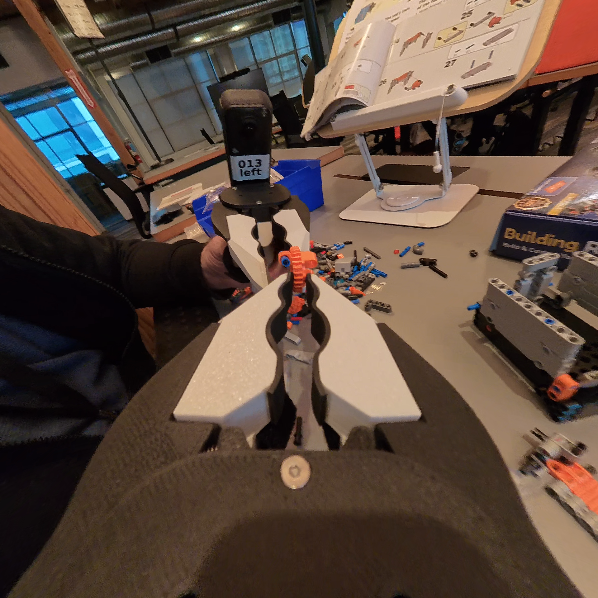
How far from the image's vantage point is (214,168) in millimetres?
1646

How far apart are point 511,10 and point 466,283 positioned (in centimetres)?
32.0

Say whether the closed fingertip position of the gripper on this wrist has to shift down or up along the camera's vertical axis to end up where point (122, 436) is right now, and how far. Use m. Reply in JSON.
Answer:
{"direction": "down", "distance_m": 0.047}

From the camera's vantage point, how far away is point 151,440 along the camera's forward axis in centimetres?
5.8

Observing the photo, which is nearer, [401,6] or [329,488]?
[329,488]

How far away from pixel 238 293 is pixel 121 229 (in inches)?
220.72

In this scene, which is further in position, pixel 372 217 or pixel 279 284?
pixel 372 217

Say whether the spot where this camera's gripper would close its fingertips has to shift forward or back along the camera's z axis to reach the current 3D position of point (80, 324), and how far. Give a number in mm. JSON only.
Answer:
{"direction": "forward", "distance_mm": 157}

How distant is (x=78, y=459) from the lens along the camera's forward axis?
0.192 m

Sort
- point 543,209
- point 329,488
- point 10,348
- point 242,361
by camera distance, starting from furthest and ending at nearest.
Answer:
point 543,209 > point 10,348 > point 242,361 > point 329,488

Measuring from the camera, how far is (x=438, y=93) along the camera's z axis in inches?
12.75

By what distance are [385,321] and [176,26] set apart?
23.729ft

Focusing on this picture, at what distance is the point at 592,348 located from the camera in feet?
0.614

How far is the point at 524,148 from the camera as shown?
1.667 metres

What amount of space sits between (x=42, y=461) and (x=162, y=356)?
162 millimetres

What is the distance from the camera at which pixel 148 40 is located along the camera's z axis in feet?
15.689

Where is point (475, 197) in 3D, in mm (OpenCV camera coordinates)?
(314, -179, 445)

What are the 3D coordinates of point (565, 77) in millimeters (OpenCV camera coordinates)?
(1169, -972, 1099)

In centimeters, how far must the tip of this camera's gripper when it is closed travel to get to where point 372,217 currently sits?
40.2

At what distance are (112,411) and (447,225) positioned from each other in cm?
51.1

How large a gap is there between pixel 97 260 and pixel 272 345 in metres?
0.432

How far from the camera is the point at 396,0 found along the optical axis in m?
0.396

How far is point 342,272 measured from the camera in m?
0.382

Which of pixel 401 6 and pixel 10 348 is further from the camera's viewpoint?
pixel 401 6

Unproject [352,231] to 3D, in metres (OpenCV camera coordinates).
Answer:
(0.104, -0.131, 0.489)

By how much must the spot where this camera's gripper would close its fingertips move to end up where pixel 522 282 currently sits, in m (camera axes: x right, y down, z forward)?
(0.180, 0.002, 0.050)

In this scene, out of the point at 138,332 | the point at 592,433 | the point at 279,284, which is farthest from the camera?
the point at 138,332
